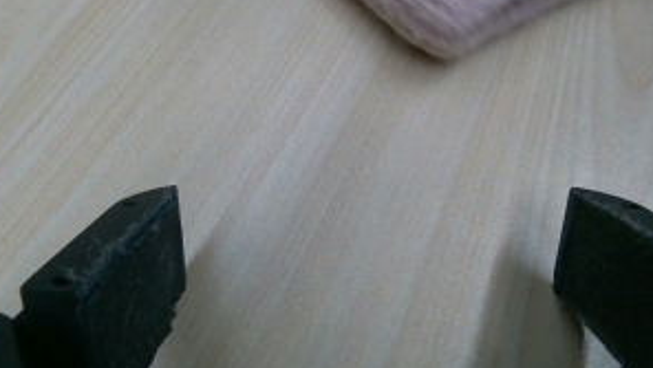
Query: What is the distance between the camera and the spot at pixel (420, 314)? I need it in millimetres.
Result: 103mm
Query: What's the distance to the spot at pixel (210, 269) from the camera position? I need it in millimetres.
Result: 108mm
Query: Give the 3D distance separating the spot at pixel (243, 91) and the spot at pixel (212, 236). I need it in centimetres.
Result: 4.2cm
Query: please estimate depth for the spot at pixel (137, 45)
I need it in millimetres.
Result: 138mm
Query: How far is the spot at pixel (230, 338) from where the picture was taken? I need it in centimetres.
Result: 10.1cm
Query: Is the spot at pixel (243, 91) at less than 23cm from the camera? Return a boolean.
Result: true
